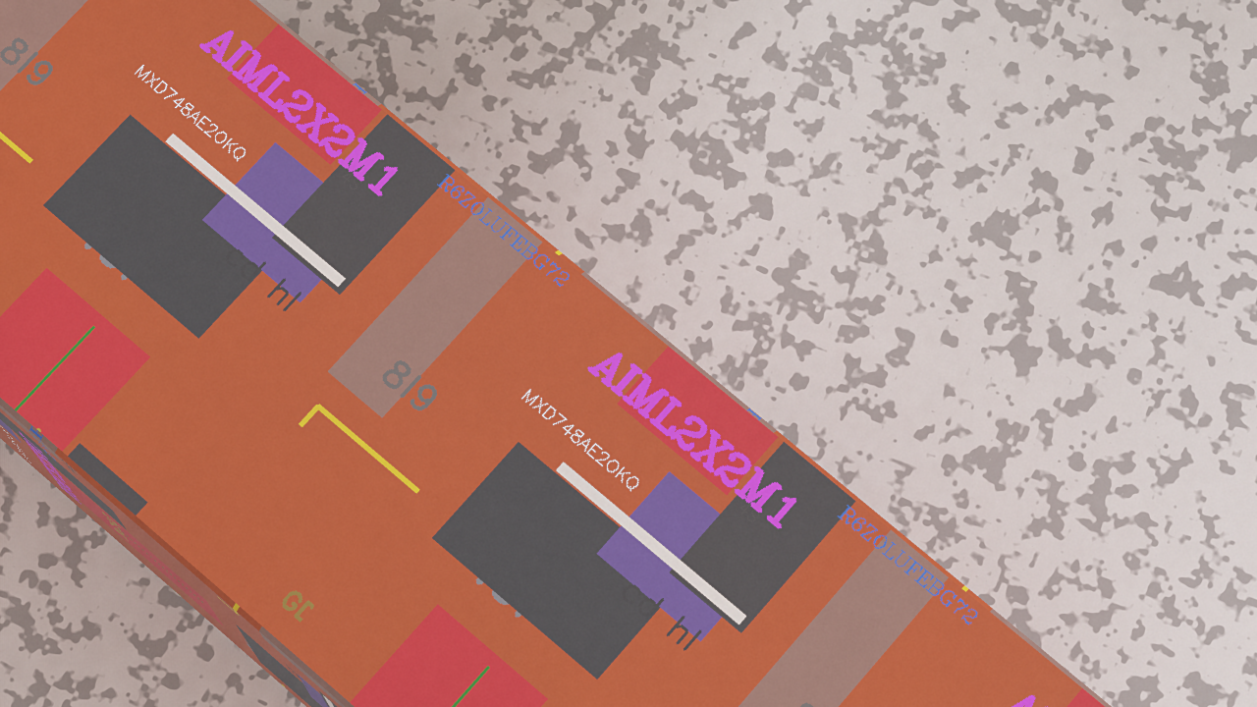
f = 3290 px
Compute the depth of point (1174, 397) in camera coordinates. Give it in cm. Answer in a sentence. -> Relative to the camera, point (1174, 397) sits at a depth of 54.9 cm.
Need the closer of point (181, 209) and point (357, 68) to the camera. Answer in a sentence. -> Weighing point (181, 209) against point (357, 68) for camera distance, the nearer is point (181, 209).
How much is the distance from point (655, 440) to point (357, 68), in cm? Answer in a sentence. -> The segment joining point (655, 440) and point (357, 68) has a length of 11.7 cm.
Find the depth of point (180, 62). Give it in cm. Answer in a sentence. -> Point (180, 62) sits 49.8 cm from the camera.
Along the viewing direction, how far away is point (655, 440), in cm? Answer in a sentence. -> The distance from the camera to point (655, 440) is 48.1 cm.
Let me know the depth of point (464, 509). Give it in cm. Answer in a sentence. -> Looking through the camera, point (464, 509) is about 47.8 cm away.
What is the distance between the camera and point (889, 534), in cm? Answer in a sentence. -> The camera sees point (889, 534) at a depth of 47.6 cm.
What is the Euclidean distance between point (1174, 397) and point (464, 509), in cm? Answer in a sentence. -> The vector from point (1174, 397) to point (464, 509) has a length of 13.6 cm.
